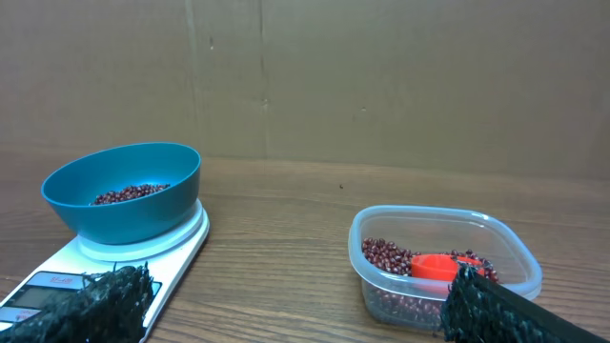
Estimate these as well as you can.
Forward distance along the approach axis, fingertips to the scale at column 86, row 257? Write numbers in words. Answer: twenty centimetres
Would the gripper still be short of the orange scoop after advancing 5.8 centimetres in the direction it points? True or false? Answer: true
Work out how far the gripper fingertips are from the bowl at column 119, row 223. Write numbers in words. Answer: twenty-eight centimetres
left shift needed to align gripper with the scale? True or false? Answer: true
